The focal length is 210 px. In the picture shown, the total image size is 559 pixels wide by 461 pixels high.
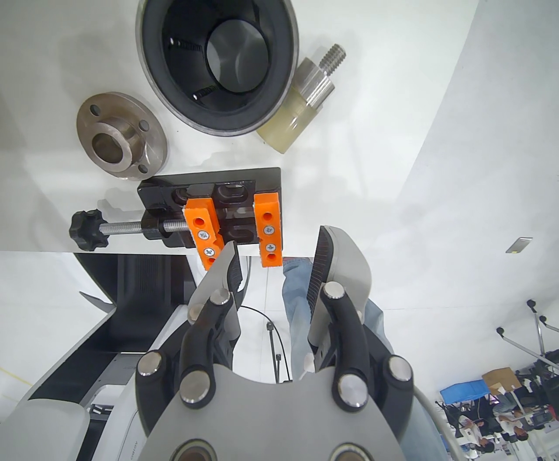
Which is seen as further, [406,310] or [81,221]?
[406,310]

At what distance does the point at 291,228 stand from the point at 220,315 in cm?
13.1

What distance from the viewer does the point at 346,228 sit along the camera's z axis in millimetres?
202

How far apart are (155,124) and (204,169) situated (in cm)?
4.3

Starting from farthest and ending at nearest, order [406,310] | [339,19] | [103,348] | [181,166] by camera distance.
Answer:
[406,310] → [103,348] → [181,166] → [339,19]

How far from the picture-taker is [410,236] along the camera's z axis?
1006mm

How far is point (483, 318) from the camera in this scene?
146.9 centimetres

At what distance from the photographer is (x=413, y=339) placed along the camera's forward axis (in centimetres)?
154.3

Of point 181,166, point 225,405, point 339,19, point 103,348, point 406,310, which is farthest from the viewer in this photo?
point 406,310

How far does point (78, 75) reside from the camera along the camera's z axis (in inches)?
4.63

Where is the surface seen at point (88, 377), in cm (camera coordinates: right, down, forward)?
(-44.6, 35.1, 46.6)

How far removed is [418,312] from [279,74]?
170.1cm

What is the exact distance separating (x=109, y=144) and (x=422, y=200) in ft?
3.519

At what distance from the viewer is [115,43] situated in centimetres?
11.0

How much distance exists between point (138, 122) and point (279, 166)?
0.098 meters

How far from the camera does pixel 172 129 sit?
142 millimetres

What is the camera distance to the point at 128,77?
121mm

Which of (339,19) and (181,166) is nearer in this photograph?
(339,19)

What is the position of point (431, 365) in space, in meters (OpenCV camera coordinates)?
(1.407, 1.236, 1.829)

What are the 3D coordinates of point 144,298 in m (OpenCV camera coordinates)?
(-0.377, 0.199, 0.592)

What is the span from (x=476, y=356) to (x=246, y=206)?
2808mm

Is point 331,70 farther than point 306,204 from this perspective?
No

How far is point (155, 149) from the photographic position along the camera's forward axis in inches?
5.51
